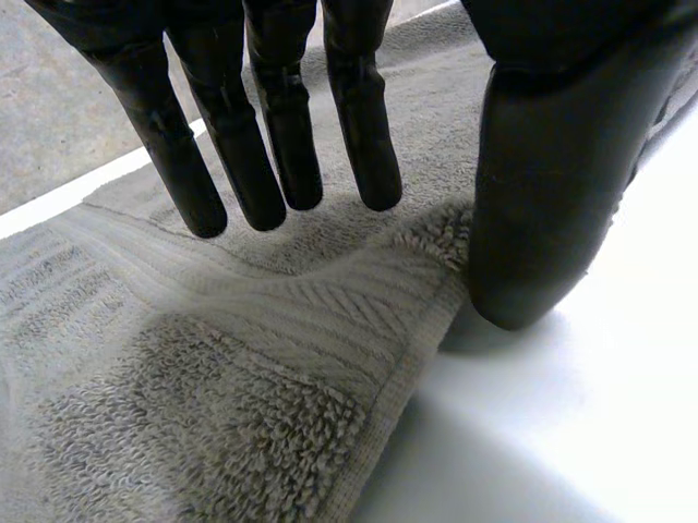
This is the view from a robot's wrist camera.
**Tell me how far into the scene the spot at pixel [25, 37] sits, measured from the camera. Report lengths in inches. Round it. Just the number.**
21

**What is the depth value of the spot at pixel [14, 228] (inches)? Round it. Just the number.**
20

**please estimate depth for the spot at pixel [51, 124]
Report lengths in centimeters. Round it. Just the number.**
57

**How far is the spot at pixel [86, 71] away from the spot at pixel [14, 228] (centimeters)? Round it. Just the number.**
24

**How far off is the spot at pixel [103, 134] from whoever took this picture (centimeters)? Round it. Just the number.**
61

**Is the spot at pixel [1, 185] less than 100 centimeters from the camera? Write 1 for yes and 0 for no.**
1

